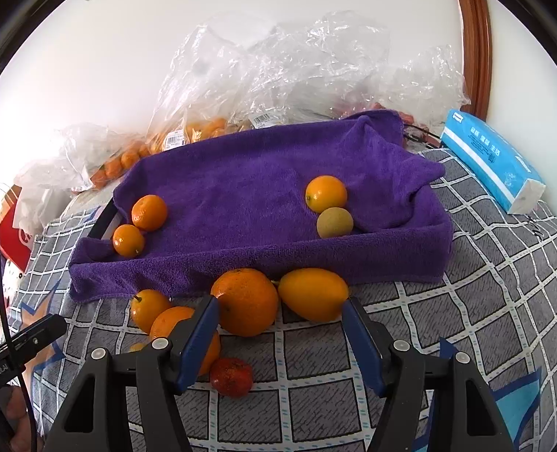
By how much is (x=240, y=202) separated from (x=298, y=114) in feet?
0.56

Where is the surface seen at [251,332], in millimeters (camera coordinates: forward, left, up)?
(118, 16, -61)

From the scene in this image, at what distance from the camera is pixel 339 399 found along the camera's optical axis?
0.09m

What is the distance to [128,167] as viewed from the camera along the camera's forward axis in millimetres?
362

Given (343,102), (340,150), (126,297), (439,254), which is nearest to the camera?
(439,254)

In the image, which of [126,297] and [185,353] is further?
[126,297]

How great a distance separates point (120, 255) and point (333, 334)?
211mm

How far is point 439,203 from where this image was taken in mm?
139

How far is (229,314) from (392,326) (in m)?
0.10

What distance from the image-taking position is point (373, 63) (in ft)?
0.71

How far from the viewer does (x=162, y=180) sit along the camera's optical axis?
0.28 meters

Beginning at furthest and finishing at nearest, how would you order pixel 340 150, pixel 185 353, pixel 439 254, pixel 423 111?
pixel 423 111 > pixel 340 150 > pixel 439 254 > pixel 185 353

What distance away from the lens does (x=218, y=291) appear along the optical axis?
119 millimetres

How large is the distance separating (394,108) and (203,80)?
328 mm

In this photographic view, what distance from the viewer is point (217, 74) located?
1.028 ft

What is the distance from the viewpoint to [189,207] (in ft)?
0.75

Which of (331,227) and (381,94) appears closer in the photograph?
(331,227)

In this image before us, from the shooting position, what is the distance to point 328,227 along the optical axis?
6.11 inches

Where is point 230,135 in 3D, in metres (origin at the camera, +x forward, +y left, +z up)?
(0.281, 0.064, 0.121)

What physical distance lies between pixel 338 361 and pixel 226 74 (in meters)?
0.41

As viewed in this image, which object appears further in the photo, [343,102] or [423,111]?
[423,111]

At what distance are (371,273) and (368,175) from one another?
0.417 feet

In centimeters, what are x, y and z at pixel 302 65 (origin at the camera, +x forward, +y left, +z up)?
(25.1, -3.2, 22.1)
